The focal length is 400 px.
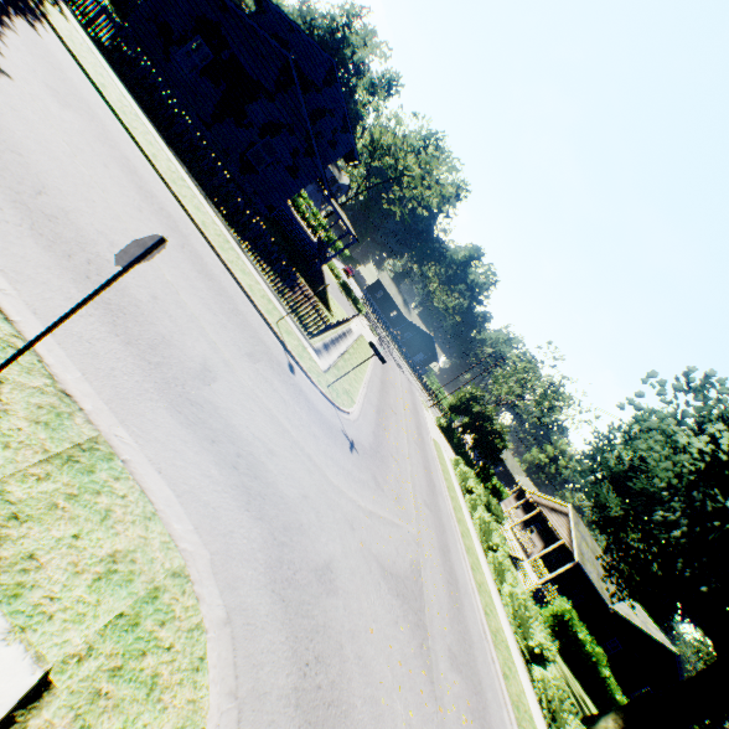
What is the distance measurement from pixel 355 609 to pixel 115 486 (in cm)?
519

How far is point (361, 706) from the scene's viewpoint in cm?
614

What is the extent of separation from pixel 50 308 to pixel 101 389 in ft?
4.45

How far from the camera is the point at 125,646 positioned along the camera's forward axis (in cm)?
374

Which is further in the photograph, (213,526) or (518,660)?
(518,660)

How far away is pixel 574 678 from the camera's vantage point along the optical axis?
2513cm

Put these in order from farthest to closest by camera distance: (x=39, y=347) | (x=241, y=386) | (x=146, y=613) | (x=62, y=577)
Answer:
(x=241, y=386) > (x=39, y=347) > (x=146, y=613) > (x=62, y=577)

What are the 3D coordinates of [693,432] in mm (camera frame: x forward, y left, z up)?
(15887, -13541, -2774)

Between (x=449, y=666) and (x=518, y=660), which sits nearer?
(x=449, y=666)

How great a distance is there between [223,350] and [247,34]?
61.5ft

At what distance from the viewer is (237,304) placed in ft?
40.3

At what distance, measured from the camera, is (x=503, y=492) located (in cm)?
5008

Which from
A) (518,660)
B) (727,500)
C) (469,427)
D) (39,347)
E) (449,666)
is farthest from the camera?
(469,427)

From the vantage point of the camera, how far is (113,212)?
29.1ft

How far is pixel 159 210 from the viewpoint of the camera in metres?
11.3

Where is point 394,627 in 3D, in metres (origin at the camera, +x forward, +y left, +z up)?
(8.56, -0.66, -5.69)

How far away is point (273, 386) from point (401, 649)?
6.75 metres

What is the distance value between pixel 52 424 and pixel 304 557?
4.59 m

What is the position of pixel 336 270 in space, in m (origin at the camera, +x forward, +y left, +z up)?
(47.66, 3.30, 11.23)

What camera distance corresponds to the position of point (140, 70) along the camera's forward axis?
52.6ft

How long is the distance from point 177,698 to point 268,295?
43.5 ft

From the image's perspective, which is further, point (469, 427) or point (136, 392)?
point (469, 427)

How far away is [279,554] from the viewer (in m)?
6.65
